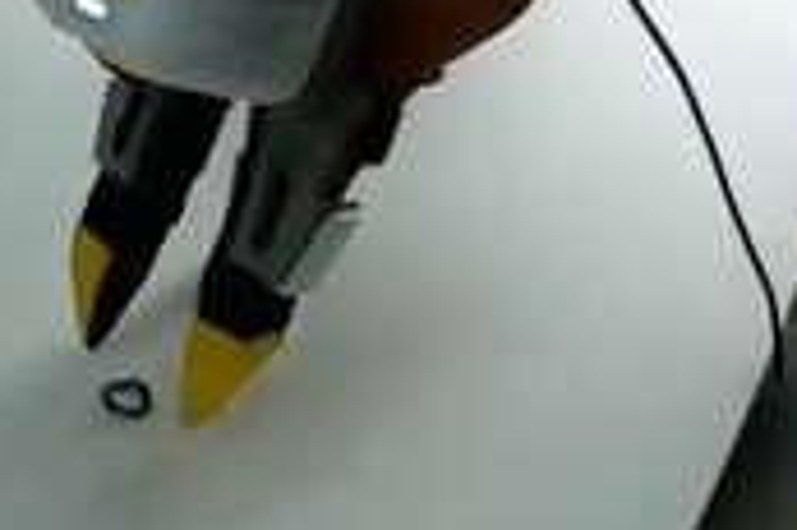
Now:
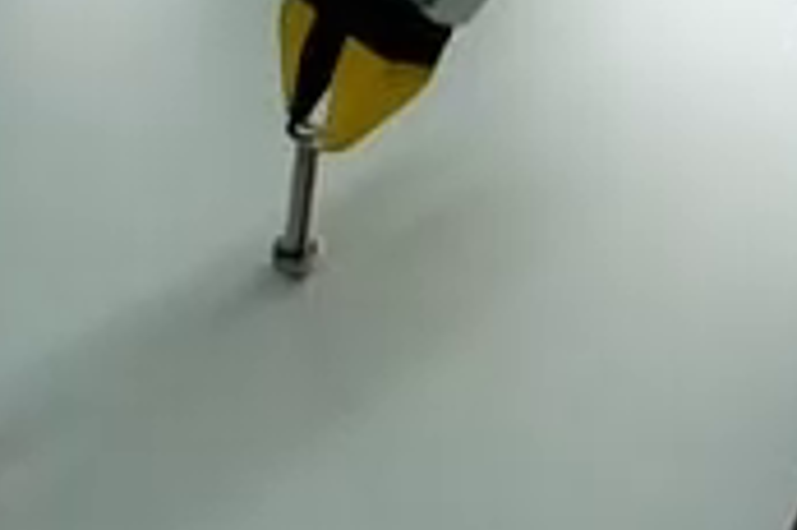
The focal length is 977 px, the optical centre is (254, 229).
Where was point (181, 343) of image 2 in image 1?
[122, 343]
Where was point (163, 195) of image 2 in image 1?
hidden
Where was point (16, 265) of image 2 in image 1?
out of view
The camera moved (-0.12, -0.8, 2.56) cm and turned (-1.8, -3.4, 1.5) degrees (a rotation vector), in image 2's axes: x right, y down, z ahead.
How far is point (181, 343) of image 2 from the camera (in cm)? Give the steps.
Match in image 1: (122, 343)
Lens distortion: small
With the camera's turn undone = (122, 343) rotated by (1.8, 3.4, -1.5) degrees = (184, 314)
Shift in y = 314 - 343 = -29 px
Pixels from centre = 314 - 229 = 85 px
Depth = (focal length * move down - pixels from centre * move ahead) / shift = (977 * (-0.8) - 85 * 2.56) / (-29) = (-781.6 - 217.6) / (-29) = -999.2 / (-29) = 34.5 cm
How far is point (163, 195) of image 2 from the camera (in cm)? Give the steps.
Match in image 1: hidden, so can't triangulate
Estimated depth ≈ 42.2 cm
